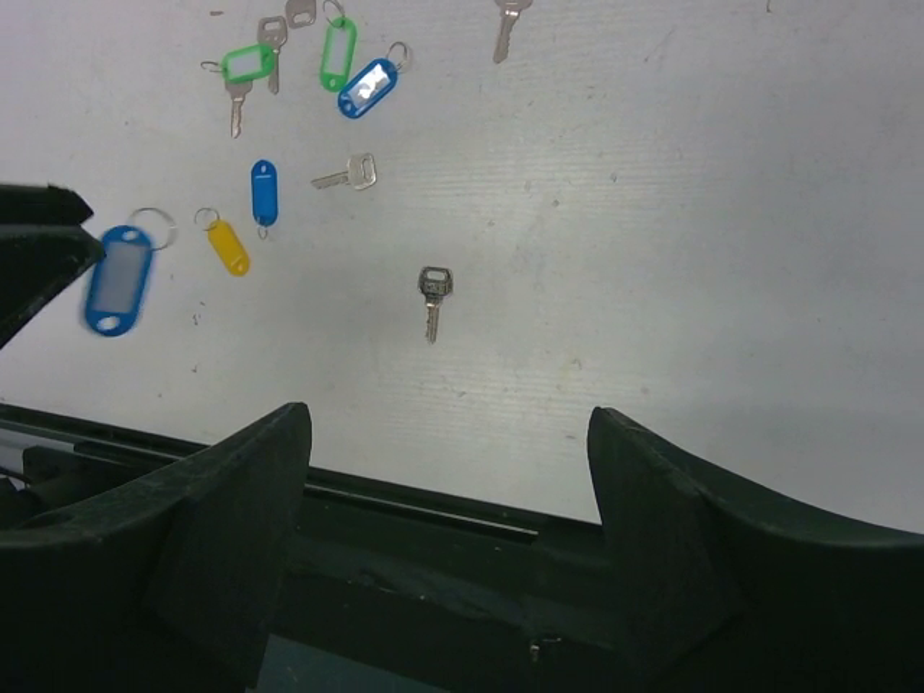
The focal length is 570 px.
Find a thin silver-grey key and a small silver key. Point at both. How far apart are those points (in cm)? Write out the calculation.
Thin silver-grey key: at (270, 32), depth ≈ 41.3 cm
Small silver key: at (435, 282), depth ≈ 39.3 cm
Offset across the image ≈ 22.2 cm
Depth offset = 41.3 - 39.3 = 2.0 cm
Straight-line distance = √(offset across the image² + depth offset²) = √(22.2² + 2.0²) = 22.3 cm
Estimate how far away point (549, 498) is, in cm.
38.6
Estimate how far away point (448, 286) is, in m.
0.391
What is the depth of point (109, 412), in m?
0.527
